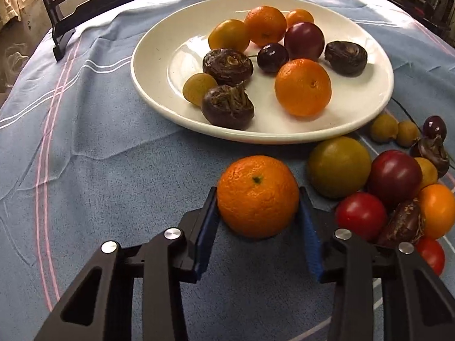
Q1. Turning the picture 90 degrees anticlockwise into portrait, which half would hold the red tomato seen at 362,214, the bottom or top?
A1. top

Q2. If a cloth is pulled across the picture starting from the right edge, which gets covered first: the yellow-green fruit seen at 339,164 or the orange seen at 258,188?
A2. the yellow-green fruit

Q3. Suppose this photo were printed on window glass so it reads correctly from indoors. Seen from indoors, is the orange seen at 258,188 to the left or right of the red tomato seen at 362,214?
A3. left

